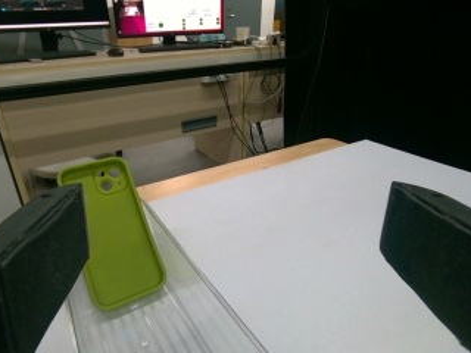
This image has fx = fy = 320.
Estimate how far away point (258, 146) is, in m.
2.000
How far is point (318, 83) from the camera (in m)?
1.518
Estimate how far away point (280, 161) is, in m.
0.674
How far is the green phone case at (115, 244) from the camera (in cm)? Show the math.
Physical span ≈ 15.4 cm
Endpoints: (90, 160), (133, 301)
Span in pixels = √((133 - 90)² + (301 - 160)²) = 147 px
Distance = focal length · physical span / span in pixels = 320 · 15.4 / 147 = 33.5 cm
